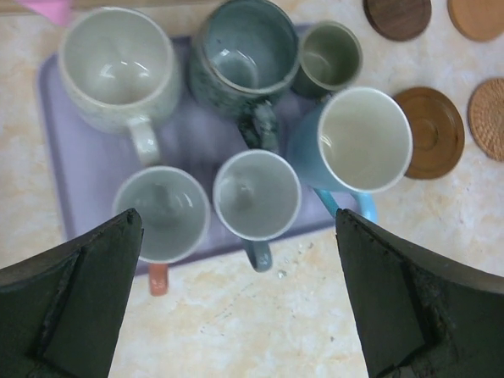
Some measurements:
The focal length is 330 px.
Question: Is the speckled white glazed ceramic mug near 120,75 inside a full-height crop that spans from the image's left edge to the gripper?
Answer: yes

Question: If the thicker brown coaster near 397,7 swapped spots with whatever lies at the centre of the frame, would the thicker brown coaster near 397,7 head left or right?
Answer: left

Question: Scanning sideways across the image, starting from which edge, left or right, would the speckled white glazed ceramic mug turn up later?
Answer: right

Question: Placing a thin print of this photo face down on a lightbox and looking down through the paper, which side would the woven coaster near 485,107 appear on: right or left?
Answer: left

